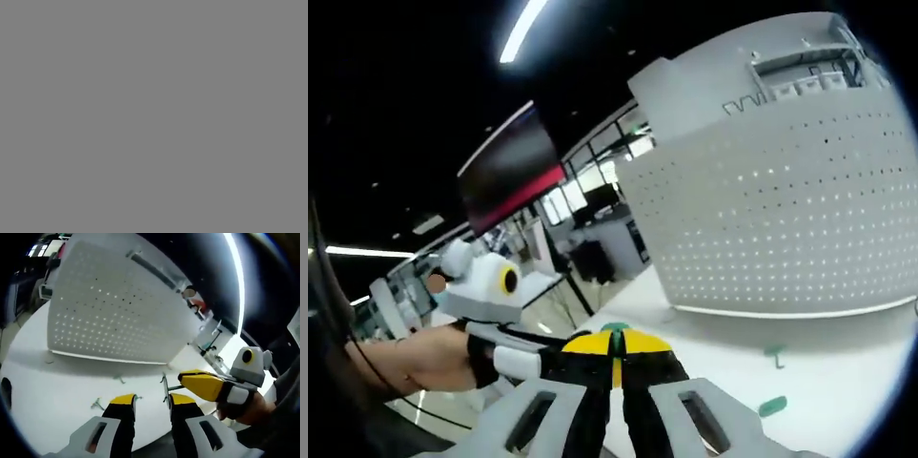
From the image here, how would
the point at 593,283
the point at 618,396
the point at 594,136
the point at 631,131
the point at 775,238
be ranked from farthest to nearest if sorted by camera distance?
the point at 594,136, the point at 631,131, the point at 593,283, the point at 618,396, the point at 775,238

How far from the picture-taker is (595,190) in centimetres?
306.9

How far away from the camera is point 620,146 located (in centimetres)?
390.4

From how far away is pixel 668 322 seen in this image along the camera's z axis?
1.468 ft

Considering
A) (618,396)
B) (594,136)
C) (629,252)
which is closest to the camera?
(618,396)

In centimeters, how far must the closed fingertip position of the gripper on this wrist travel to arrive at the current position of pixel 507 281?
11.8

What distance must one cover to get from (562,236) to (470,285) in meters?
4.897

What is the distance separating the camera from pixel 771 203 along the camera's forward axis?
0.230m

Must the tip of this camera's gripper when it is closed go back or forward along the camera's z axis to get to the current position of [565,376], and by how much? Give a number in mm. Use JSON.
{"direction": "back", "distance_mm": 69}

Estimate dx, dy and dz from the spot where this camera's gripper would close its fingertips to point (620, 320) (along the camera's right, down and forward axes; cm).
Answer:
(0.1, 18.3, 41.1)

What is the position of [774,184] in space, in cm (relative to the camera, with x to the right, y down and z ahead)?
(22.4, -7.3, 21.5)

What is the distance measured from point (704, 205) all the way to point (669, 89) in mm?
2777

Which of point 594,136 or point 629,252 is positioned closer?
point 629,252

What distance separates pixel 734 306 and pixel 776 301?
9.7 cm

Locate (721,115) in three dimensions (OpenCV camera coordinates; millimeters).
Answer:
(1339, -1552, 2000)

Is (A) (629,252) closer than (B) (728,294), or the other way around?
(B) (728,294)

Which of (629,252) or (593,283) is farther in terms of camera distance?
(593,283)

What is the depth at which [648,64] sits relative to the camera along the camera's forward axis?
6.975 ft

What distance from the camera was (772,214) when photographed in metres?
0.236

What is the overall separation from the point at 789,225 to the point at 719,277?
17.3 cm

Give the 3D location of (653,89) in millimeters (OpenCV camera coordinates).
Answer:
(524, -2078, 2303)

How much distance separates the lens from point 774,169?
20.7 centimetres

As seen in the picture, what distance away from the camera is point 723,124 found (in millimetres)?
228

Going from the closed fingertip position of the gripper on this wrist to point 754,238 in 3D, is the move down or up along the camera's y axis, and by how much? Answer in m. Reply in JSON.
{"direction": "up", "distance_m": 0.050}

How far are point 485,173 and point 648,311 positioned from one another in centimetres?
81.0

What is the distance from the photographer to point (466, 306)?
0.125m

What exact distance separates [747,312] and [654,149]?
0.373 m
